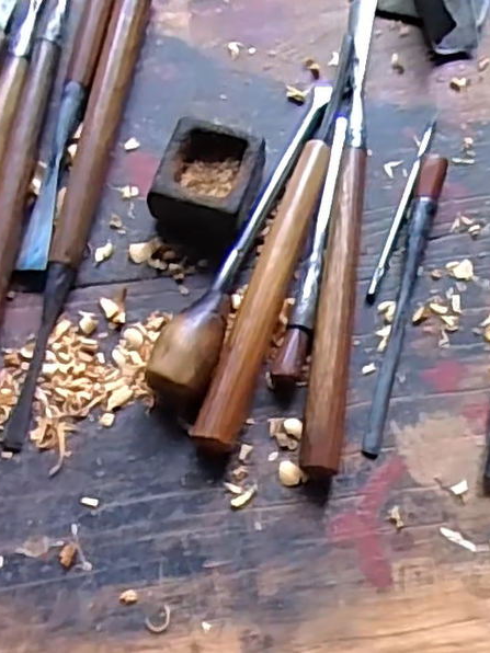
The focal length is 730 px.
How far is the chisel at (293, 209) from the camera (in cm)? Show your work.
Edge pixels: (353, 35), (197, 443)
True size ≈ 21.1 cm
Size in pixels = sqrt((353 - 197)^2 + (443 - 35)^2) = 437 px
Distance from the camera = focal length * true size / size in pixels = 730 * 21.1 / 437 = 35.2 cm
